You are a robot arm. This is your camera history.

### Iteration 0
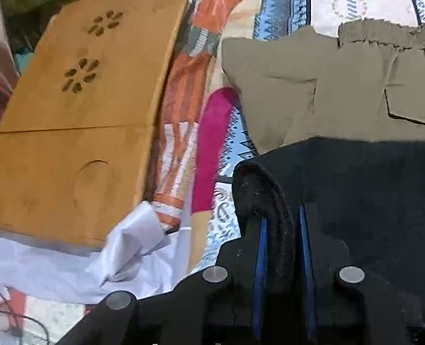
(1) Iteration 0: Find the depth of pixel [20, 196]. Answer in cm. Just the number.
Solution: 41.6

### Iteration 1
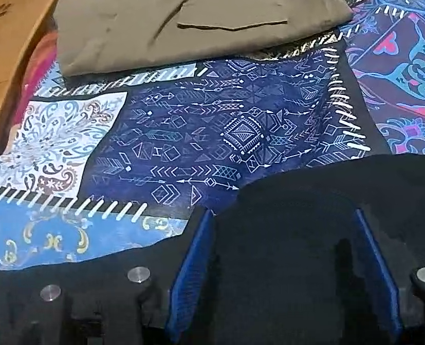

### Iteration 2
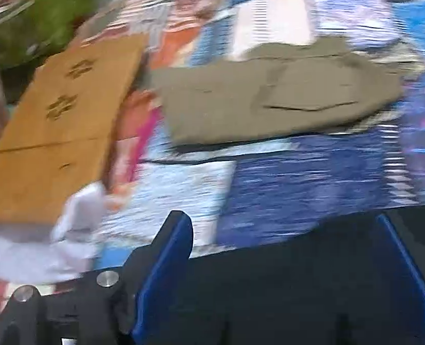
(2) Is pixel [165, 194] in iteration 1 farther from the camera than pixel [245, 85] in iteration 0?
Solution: no
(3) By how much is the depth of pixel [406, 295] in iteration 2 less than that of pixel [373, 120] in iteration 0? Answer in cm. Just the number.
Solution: 20.5
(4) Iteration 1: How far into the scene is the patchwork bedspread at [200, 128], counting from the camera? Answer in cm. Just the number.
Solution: 24.6
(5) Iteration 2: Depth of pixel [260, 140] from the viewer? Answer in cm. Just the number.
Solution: 39.5
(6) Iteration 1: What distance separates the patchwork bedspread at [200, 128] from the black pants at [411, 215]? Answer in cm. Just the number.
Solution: 16.7
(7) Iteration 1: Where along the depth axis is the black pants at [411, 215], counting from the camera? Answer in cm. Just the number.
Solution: 12.6
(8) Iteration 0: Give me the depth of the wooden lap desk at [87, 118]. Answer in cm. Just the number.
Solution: 44.2
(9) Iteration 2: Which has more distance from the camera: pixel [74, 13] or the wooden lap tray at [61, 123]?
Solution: pixel [74, 13]
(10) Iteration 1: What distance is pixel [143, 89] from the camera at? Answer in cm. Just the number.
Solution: 29.1
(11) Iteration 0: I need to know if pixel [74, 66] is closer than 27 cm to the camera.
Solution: no
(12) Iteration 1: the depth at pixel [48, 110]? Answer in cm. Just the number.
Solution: 29.9
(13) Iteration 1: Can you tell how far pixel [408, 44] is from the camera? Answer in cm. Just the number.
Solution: 24.3
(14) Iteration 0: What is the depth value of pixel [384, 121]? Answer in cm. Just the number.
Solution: 27.4
